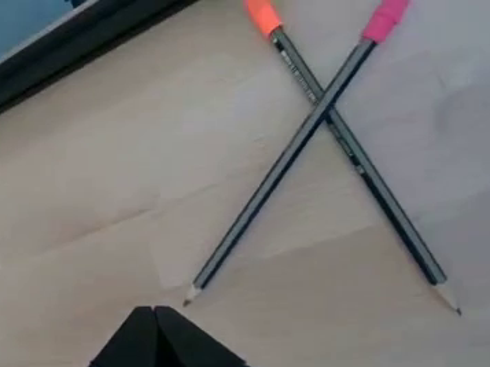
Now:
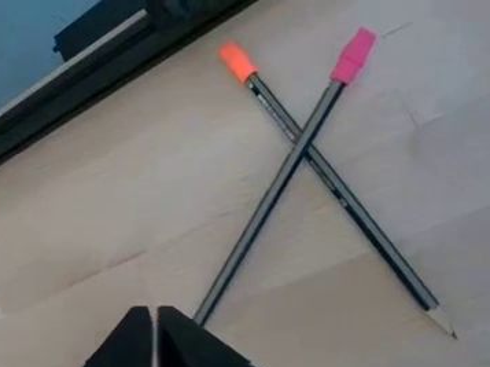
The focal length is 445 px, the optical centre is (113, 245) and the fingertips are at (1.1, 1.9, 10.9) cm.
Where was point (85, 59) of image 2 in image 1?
[94, 6]
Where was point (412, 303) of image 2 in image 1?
[419, 276]
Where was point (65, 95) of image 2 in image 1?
[73, 42]
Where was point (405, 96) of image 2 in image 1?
[438, 60]
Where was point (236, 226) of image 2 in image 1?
[247, 188]
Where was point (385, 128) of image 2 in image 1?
[412, 94]
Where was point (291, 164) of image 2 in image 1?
[310, 126]
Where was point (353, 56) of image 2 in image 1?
[388, 12]
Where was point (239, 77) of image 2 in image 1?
[263, 31]
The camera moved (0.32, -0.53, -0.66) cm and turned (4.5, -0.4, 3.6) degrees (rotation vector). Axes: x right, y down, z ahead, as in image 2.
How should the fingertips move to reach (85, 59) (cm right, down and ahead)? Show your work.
Same point in image 1: (94, 6)
Lens distortion: small
With the camera's turn undone = (94, 6) rotated by (-4.5, 0.4, -3.6) degrees = (84, 51)
Disparity in y = 51 - 59 = -8 px, too small to triangulate
Estimated depth ≈ 26.9 cm
Right of the camera = (x - centre x) * depth / focal length = (85 - 113) * 26.9 / 445 = -1.7 cm
Down from the camera = (y - centre y) * depth / focal length = (59 - 245) * 26.9 / 445 = -11.2 cm
From the fingertips = (right, down, depth) - fingertips = (-1.7, -11.2, 26.9) - (1.1, 1.9, 10.9) = (-2.8, -13.1, 16.0) cm
Would closing now pinch that exact spot? no
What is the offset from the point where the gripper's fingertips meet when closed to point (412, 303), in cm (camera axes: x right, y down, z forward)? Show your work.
Same point in image 1: (419, 276)
Lens distortion: small
With the camera's turn undone = (419, 276) rotated by (-4.5, 0.4, -3.6) degrees = (428, 292)
Disparity in x = 428 - 412 = 16 px
Pixels from centre = 428 - 113 = 315 px
Depth = (focal length * move right - pixels from centre * move ahead) / disparity = (445 * 0.32 - 315 * (-0.66)) / 16 = (142.4 - (-207.9)) / 16 = 350.3 / 16 = 21.9 cm
Right of the camera ≈ 14.9 cm
Down from the camera ≈ 2.9 cm
From the fingertips = (right, down, depth) - fingertips = (14.9, 2.9, 21.9) - (1.1, 1.9, 10.9) = (13.8, 1.0, 11.0) cm
Would closing now pinch that exact spot? no
